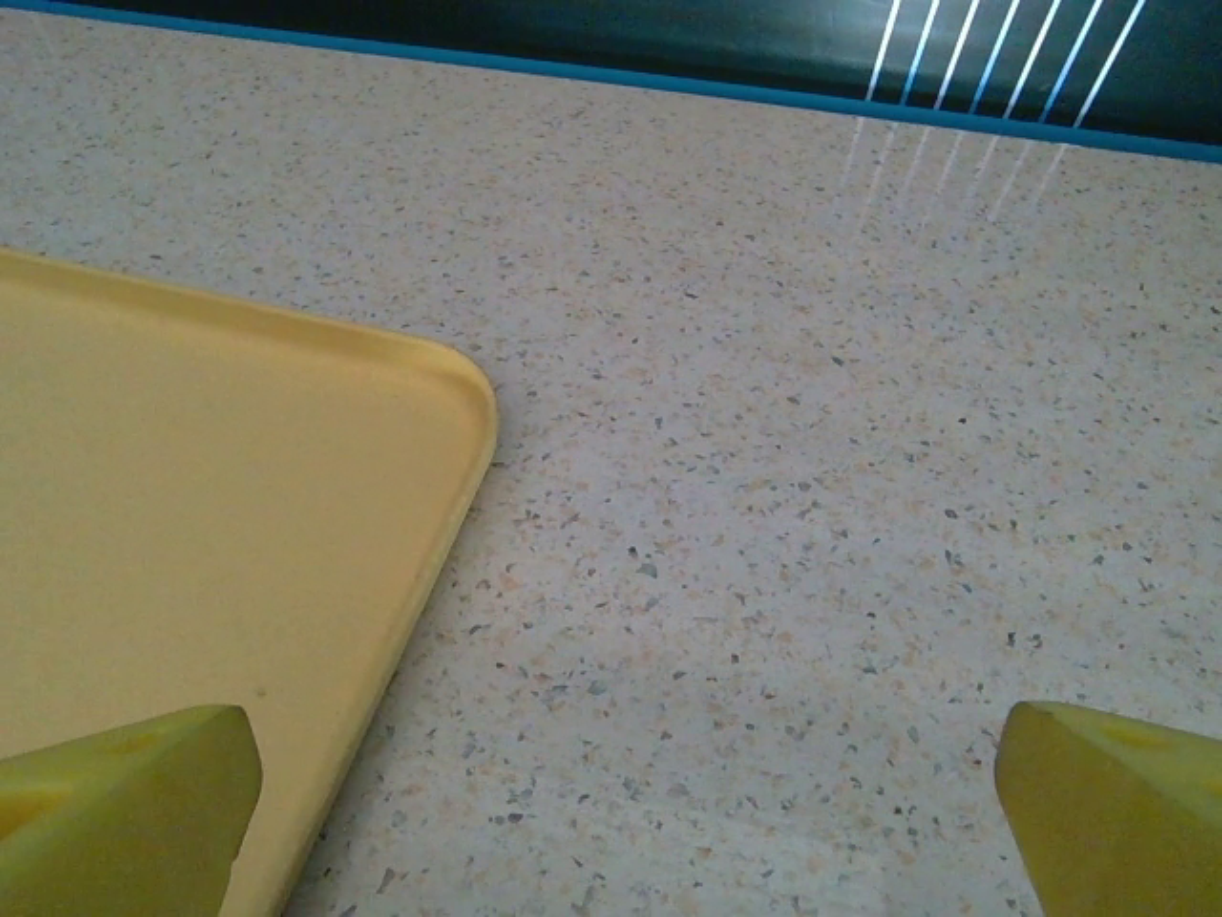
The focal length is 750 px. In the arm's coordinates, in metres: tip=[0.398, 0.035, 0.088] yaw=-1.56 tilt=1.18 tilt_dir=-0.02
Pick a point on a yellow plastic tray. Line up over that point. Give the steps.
Yellow plastic tray: pixel (239, 482)
Going straight down, the gripper lands at: (600, 885)
Error right in the picture ≈ -0.101 m
Error up in the picture ≈ 0.097 m
Picture right, in the arm's axes = (cos(yaw), sin(yaw)) = (cos(-1.56), sin(-1.56)) = (0.011, -1.000)
Picture up, in the arm's axes = (-sin(yaw), cos(yaw)) = (1.000, 0.011)
Move = error right × picture right + error up × picture up = -0.101 × (0.011, -1.000) + 0.097 × (1.000, 0.011) = (0.096, 0.102) m
Target = tip + move = (0.398, 0.035) + (0.096, 0.102) = (0.494, 0.137) m
Distance to move = √(0.096² + 0.102²) = 0.140 m
Already lined up (within 0.02 m)? 0.140 ≥ 0.02, so no
